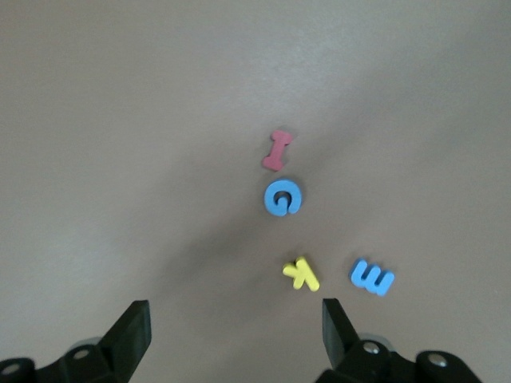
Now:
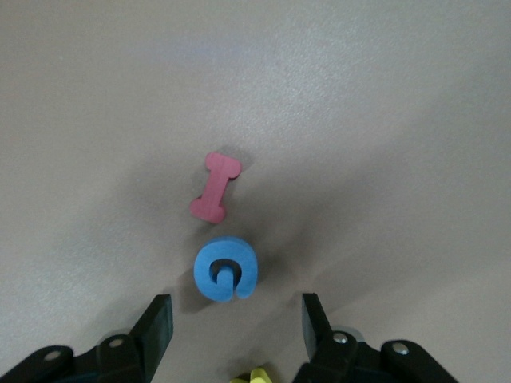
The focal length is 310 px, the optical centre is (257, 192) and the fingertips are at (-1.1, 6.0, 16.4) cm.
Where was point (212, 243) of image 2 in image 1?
[275, 182]
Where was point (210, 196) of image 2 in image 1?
[274, 155]
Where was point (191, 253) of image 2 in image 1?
[261, 188]
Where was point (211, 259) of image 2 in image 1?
[274, 191]
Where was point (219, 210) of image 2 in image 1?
[280, 162]
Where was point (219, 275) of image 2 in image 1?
[279, 200]
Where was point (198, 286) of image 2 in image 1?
[267, 206]
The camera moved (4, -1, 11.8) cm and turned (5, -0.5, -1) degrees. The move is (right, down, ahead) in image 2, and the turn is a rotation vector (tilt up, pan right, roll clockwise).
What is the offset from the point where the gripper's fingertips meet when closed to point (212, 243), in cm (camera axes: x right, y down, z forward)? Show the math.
Same point in image 1: (275, 182)
Lens distortion: small
Corrected for the turn = (275, 182) rotated by (-5, 0.5, 1) degrees = (278, 209)
Parallax in x = 278 - 212 = 66 px
Pixels from centre = 278 - 257 = 21 px
Depth = (focal length × move right - pixels from centre × move ahead) / parallax = (310 × 4 - 21 × 11.8) / 66 = (1240 - 247.8) / 66 = 992.2 / 66 = 15.0 cm
Right of the camera = (x - centre x) × depth / focal length = (212 - 257) × 15.0 / 310 = -2.2 cm
Down from the camera = (y - centre y) × depth / focal length = (243 - 192) × 15.0 / 310 = 2.5 cm
From the fingertips = (right, down, depth) - fingertips = (-2.2, 2.5, 15.0) - (-1.1, 6.0, 16.4) = (-1.1, -3.5, -1.4) cm
Would closing now pinch that exact spot? no
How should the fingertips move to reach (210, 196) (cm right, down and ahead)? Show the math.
Same point in image 1: (274, 155)
Lens distortion: small
Corrected for the turn = (274, 155) rotated by (-5, 0.5, 1) degrees = (277, 183)
Parallax in x = 277 - 210 = 67 px
Pixels from centre = 277 - 257 = 20 px
Depth = (focal length × move right - pixels from centre × move ahead) / parallax = (310 × 4 - 20 × 11.8) / 67 = (1240 - 236) / 67 = 1004 / 67 = 15.0 cm
Right of the camera = (x - centre x) × depth / focal length = (210 - 257) × 15.0 / 310 = -2.3 cm
Down from the camera = (y - centre y) × depth / focal length = (196 - 192) × 15.0 / 310 = 0.2 cm
From the fingertips = (right, down, depth) - fingertips = (-2.3, 0.2, 15.0) - (-1.1, 6.0, 16.4) = (-1.2, -5.8, -1.4) cm
Would closing now pinch that exact spot? no
